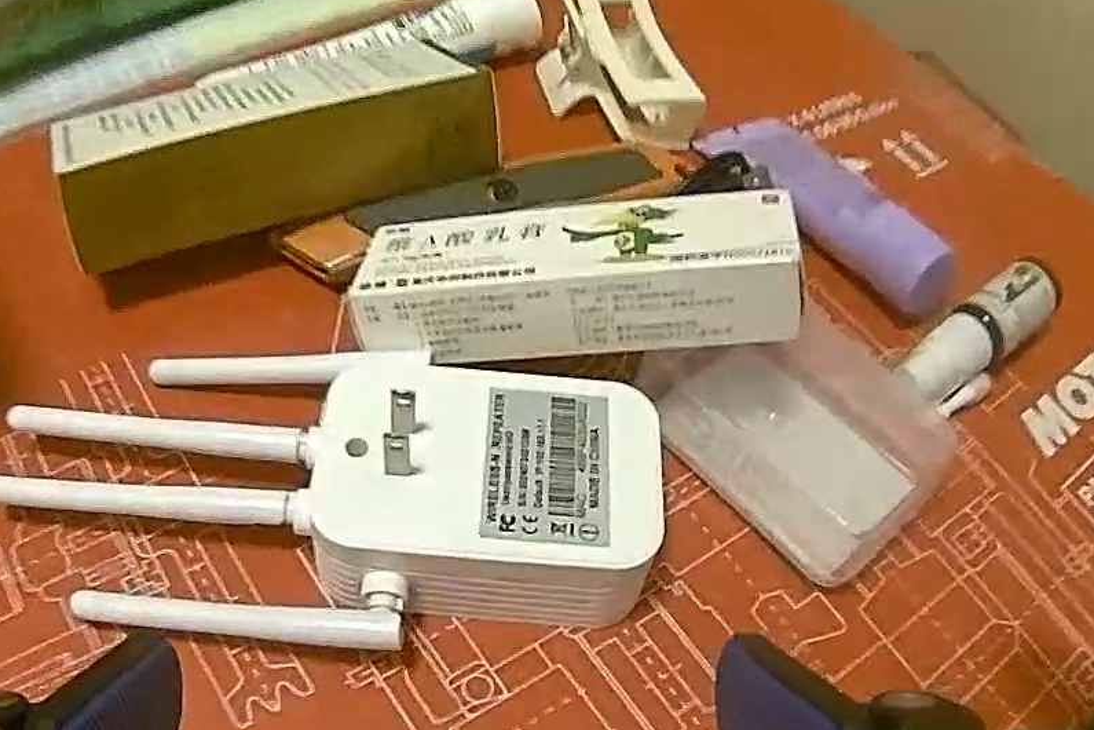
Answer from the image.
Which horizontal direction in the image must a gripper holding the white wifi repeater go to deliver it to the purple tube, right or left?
right
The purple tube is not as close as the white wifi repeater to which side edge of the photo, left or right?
left
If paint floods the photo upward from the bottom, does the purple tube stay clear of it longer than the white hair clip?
no
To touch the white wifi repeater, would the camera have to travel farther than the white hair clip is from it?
no
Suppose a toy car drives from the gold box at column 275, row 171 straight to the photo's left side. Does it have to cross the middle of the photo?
no
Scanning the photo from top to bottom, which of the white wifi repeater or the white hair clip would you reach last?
the white wifi repeater
